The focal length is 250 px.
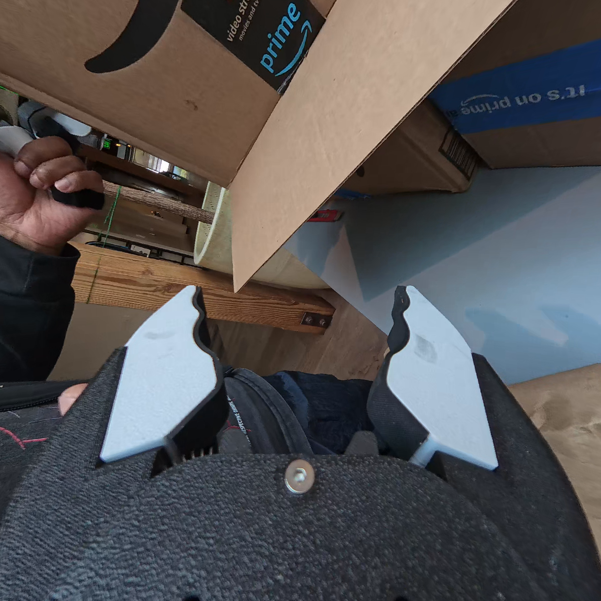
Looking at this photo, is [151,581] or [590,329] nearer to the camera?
[151,581]

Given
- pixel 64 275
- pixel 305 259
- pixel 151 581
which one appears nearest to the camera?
pixel 151 581

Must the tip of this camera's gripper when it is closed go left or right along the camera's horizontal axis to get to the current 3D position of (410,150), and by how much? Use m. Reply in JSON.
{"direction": "right", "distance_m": 0.112}

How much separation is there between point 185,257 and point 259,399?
187.76 inches

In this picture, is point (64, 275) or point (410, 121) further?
point (64, 275)

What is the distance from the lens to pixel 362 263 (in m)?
0.442

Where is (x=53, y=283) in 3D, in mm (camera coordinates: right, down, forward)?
(-316, -22, 323)

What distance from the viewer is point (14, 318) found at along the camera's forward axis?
0.318 meters

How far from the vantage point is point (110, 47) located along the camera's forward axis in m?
0.224

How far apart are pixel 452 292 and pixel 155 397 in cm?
33.1

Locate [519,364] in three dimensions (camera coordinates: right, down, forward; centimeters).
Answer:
(21.2, 6.2, 24.4)

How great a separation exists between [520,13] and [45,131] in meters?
0.453

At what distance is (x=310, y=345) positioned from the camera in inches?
68.11

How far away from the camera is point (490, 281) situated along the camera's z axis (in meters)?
0.276

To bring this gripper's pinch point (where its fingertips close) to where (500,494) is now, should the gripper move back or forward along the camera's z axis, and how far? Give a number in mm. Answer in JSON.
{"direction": "back", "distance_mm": 93}

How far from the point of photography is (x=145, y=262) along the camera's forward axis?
3.554 feet

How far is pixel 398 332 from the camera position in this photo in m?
0.098

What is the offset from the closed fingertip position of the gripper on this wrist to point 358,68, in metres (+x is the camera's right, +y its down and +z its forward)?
(0.042, -0.159, 0.039)

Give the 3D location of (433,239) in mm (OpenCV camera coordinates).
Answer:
(179, -82, 341)

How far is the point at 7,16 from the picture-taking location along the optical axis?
20.2 cm

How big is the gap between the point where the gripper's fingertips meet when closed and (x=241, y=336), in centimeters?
274.9

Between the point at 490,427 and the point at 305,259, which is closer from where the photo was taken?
the point at 490,427

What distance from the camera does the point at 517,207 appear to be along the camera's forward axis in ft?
0.881

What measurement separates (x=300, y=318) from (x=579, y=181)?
1287mm

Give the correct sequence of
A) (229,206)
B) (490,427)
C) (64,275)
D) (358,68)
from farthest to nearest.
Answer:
(229,206) → (64,275) → (358,68) → (490,427)

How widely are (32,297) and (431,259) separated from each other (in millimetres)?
515

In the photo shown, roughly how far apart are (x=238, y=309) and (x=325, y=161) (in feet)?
3.704
